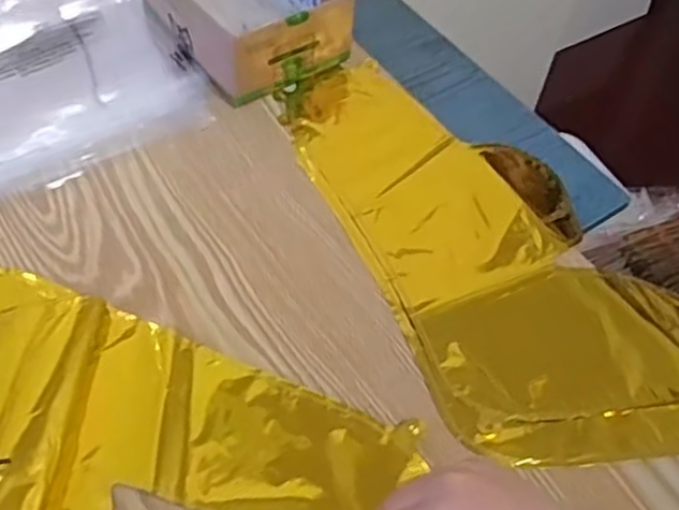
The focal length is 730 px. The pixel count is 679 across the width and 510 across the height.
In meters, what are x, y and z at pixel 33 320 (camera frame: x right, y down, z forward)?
(-0.201, 0.044, 0.483)

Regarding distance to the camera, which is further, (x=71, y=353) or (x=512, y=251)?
(x=512, y=251)

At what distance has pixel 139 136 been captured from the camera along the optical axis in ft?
1.993

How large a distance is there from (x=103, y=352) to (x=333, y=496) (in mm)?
183

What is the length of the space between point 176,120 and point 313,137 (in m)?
0.116

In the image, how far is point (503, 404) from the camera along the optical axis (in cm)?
47.9

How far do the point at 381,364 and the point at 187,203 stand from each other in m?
0.201

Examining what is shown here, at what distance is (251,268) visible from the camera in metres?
0.536

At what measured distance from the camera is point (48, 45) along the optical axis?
669 mm

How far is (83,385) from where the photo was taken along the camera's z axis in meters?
0.476

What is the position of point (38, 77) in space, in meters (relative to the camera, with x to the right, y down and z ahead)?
(-0.261, -0.153, 0.645)

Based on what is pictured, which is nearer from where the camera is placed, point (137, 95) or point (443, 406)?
point (443, 406)

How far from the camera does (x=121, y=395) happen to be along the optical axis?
0.465 meters

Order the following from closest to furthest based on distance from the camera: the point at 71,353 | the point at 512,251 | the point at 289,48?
the point at 71,353, the point at 512,251, the point at 289,48

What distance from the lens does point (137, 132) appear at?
0.608 meters

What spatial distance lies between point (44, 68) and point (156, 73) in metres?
0.096

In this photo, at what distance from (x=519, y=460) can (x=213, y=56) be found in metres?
0.423

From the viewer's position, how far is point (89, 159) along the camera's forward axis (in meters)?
0.592

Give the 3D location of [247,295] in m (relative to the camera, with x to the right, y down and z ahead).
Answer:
(-0.065, 0.030, 0.522)

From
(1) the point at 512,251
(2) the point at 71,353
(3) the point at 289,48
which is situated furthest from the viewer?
(3) the point at 289,48

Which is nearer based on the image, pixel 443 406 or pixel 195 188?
pixel 443 406

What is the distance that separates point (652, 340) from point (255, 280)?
0.963 ft

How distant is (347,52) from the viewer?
674 mm
